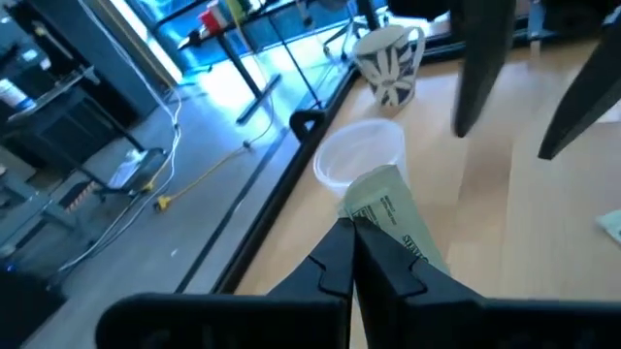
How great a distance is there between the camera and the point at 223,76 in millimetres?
4149

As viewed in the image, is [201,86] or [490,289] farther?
[201,86]

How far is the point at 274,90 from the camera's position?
314.6 cm

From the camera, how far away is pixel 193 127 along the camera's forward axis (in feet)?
11.259

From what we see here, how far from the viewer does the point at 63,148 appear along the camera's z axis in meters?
2.697

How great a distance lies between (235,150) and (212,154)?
29.2 centimetres

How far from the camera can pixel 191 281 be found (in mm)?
1756

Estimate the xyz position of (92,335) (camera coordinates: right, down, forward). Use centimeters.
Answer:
(-128.1, 92.1, 180.3)

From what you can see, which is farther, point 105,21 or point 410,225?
point 105,21

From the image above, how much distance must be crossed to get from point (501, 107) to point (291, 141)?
196.5 centimetres

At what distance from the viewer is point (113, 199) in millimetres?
3062

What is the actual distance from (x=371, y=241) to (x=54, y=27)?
14.964ft

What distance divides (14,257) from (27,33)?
5.973 ft

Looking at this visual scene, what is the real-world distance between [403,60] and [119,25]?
15.423ft

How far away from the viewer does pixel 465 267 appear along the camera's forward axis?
0.969ft

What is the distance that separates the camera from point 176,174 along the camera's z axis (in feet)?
9.290

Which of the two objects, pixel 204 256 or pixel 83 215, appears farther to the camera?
pixel 83 215

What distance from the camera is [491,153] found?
1.228 feet

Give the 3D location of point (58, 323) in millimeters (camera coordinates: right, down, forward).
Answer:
(-1677, 962, 2046)

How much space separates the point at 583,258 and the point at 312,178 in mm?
330

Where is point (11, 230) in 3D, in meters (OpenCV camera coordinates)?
(-2.175, 0.379, 2.237)

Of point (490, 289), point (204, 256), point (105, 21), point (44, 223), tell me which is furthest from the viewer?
point (105, 21)

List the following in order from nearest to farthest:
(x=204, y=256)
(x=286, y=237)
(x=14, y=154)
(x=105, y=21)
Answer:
(x=286, y=237) < (x=204, y=256) < (x=14, y=154) < (x=105, y=21)
